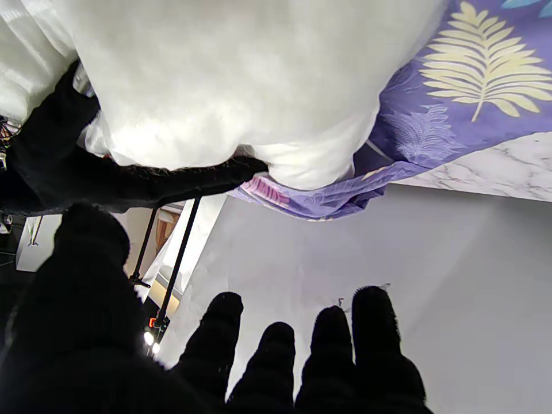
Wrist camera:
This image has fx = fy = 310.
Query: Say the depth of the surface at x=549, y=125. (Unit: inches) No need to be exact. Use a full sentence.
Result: From the viewpoint of this photo, the surface at x=549, y=125 is 8 in away.
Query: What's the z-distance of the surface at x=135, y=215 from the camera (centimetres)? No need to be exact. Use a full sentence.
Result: The depth of the surface at x=135, y=215 is 160 cm.
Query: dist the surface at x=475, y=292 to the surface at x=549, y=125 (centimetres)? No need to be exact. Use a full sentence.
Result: The actual distance between the surface at x=475, y=292 and the surface at x=549, y=125 is close to 28 cm.
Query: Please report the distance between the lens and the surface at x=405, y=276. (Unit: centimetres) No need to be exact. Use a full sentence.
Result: Along the camera's viewing axis, the surface at x=405, y=276 is 48 cm out.
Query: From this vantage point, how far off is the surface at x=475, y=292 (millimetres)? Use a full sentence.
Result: The z-distance from the camera to the surface at x=475, y=292 is 420 mm.
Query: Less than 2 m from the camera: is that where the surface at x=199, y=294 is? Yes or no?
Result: Yes
